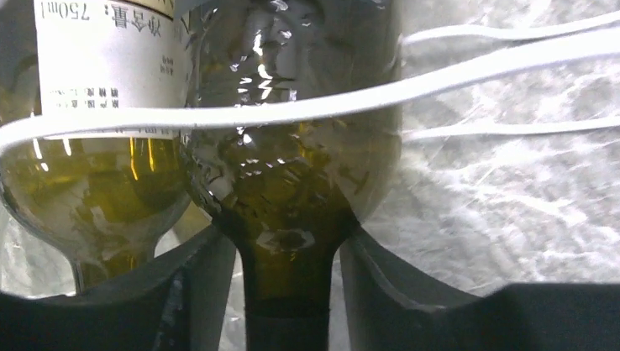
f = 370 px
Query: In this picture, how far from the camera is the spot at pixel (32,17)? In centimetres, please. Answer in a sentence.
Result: Relative to the camera, the spot at pixel (32,17) sits at a depth of 10.9 centimetres.
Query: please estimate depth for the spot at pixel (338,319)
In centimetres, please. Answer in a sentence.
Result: The spot at pixel (338,319) has a depth from the camera of 17.5 centimetres.
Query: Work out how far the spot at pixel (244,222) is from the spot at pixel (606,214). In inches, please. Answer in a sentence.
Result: The spot at pixel (244,222) and the spot at pixel (606,214) sit about 6.1 inches from each other.
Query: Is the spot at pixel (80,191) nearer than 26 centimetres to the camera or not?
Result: yes
